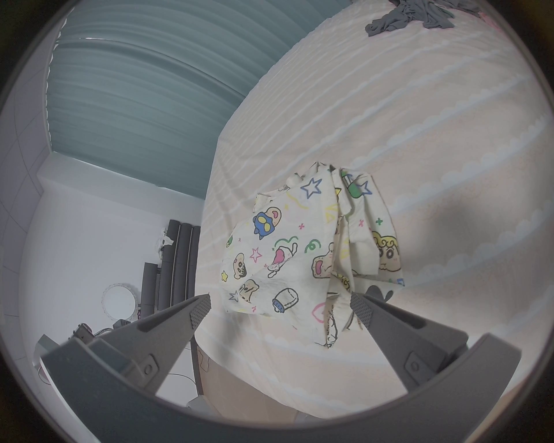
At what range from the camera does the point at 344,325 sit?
0.359 feet

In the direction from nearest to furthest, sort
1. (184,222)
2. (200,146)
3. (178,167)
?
(200,146) < (178,167) < (184,222)

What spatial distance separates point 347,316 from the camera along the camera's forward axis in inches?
4.41

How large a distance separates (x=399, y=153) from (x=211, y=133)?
173.2cm

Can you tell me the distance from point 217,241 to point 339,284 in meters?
0.43

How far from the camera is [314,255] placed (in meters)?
0.15

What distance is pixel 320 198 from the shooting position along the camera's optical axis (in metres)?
0.17

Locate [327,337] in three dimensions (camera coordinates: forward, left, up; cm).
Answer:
(11.1, -4.7, -10.6)

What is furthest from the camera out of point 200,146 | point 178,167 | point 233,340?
point 178,167

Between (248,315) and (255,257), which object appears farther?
(248,315)

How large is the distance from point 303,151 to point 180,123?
1.62 m

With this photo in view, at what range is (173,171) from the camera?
5.495 ft

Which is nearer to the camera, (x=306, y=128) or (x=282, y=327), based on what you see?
(x=282, y=327)

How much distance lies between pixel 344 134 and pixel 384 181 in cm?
10.9

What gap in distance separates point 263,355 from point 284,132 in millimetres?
482

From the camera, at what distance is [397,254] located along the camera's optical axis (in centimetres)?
11.8

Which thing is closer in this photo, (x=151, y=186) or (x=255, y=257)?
(x=255, y=257)

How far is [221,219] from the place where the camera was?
1.638ft

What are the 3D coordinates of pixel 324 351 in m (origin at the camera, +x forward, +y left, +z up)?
(0.142, -0.059, -0.159)

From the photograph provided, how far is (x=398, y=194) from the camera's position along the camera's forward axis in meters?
0.13

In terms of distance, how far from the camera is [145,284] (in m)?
1.27

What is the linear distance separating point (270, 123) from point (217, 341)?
674 millimetres

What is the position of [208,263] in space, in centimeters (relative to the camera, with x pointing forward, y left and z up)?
(51.2, 25.2, -15.7)
